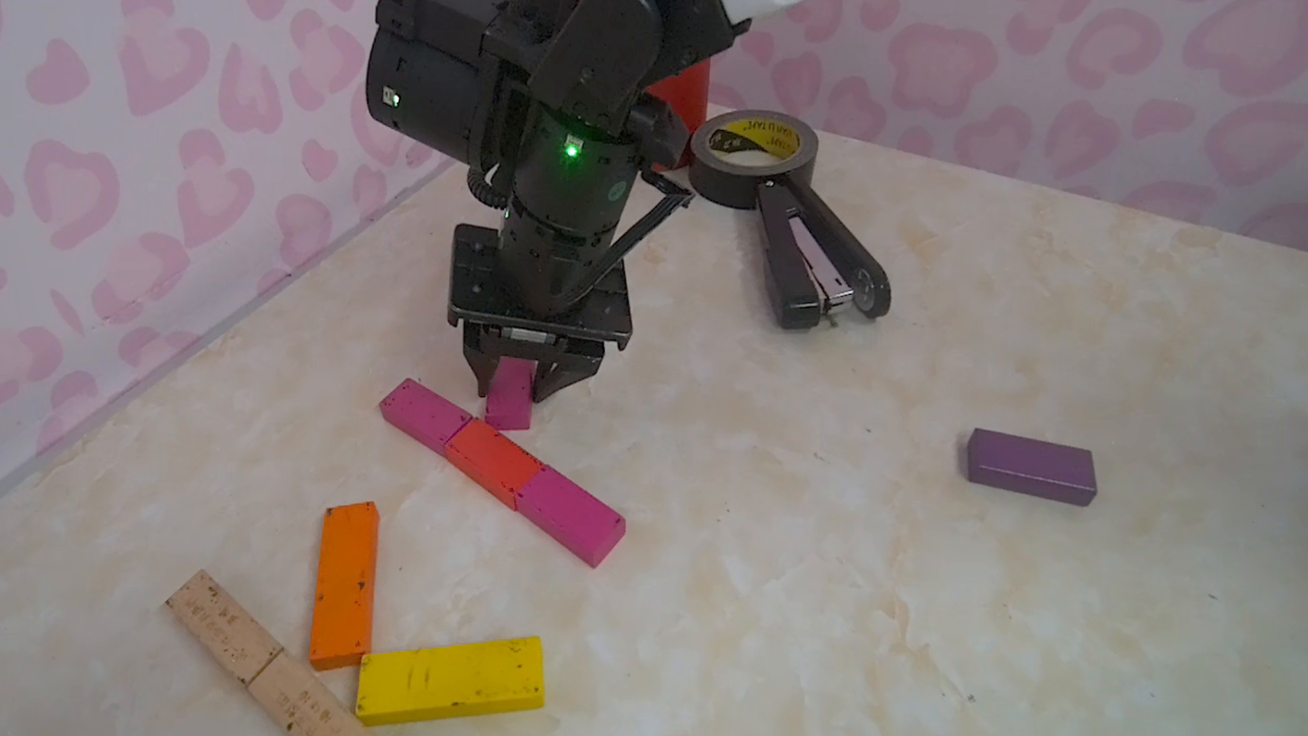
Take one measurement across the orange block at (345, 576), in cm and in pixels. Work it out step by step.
Actual size ~ 8.7 cm
Edges: (339, 667), (351, 505)
Apparent size = sqrt((351 - 339)**2 + (667 - 505)**2) = 162 px
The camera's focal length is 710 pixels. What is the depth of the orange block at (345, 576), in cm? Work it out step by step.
Depth = focal length * actual size / apparent size = 710 * 8.7 / 162 = 38.1 cm
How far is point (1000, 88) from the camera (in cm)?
61.1
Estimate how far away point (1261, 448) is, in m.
0.404
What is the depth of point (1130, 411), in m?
0.427
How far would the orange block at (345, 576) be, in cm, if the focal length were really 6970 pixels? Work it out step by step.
Depth = focal length * actual size / apparent size = 6970 * 8.7 / 162 = 374.3 cm
